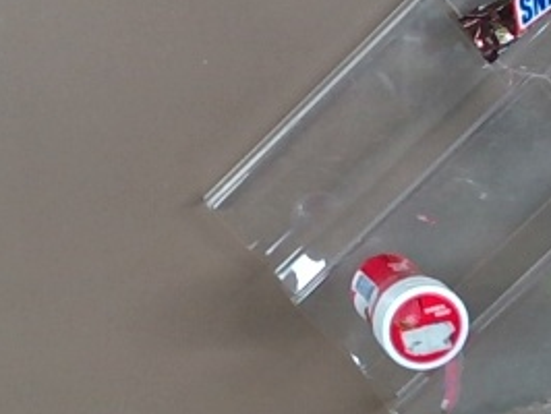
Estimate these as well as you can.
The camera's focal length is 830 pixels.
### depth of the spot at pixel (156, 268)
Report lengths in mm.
~629 mm.

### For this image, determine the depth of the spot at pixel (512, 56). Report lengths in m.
~0.620 m.

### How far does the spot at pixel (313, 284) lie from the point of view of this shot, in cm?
~63.8 cm.

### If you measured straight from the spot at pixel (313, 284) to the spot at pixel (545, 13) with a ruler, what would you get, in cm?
~25.4 cm.

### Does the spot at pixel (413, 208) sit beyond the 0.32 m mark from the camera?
Yes.

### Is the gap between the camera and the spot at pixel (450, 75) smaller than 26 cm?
No.

